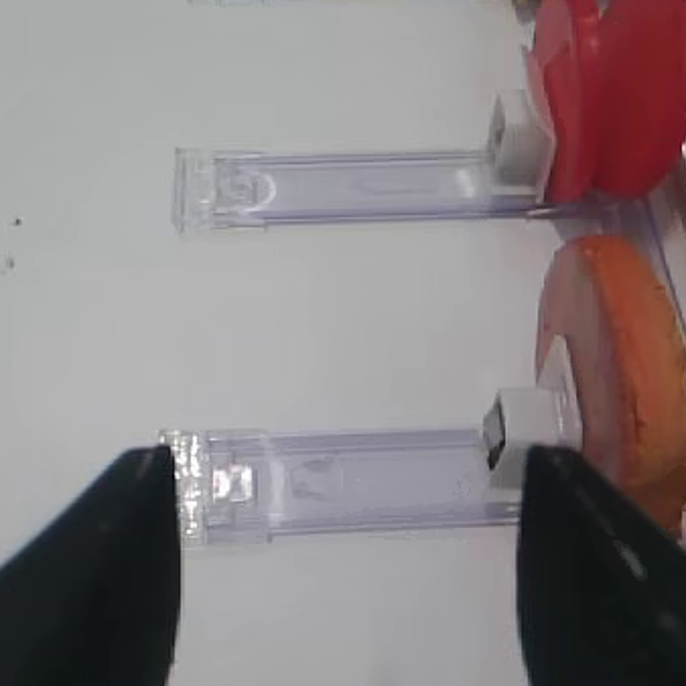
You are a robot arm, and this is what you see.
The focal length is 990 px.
Q: Robot self-check: advance 29 cm in gripper direction; still short of the slice at (605,299)? True or false?
A: False
Q: left or right to line up w/ the slice at (605,299)? Answer in a sentence.
A: Relative to the end effector, the slice at (605,299) falls on the right.
